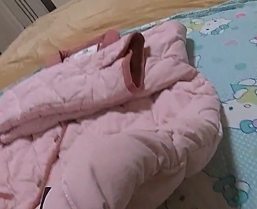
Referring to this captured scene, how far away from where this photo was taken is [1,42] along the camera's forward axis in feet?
9.436

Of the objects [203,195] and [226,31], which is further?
[226,31]

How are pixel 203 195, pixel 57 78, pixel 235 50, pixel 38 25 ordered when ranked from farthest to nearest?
pixel 38 25 → pixel 57 78 → pixel 235 50 → pixel 203 195

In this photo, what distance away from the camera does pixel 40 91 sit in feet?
1.490

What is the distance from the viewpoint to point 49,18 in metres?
1.514

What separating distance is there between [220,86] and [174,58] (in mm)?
91

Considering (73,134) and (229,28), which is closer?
(73,134)

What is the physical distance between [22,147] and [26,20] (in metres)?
3.281

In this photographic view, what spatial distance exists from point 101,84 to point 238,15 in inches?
15.55

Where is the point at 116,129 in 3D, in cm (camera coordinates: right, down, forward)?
(-1.8, 3.7, 34.1)

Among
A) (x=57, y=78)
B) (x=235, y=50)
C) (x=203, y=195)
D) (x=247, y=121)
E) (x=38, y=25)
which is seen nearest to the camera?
(x=203, y=195)

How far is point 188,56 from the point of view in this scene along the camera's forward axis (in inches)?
18.05

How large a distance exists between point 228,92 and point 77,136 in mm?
259

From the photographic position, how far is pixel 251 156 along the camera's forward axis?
9.81 inches

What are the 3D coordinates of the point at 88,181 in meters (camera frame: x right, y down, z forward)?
(-0.015, 0.030, 0.086)

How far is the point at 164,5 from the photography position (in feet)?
2.380

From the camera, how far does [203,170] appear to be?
26.2 centimetres

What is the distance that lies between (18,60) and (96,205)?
1.127 m

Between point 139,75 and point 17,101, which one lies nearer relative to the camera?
point 139,75

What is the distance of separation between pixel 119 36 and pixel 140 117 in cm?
31.8

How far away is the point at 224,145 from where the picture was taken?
0.912 ft

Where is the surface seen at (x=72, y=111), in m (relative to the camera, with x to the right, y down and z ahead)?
(-0.100, 0.013, 0.410)

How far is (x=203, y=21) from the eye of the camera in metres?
0.543
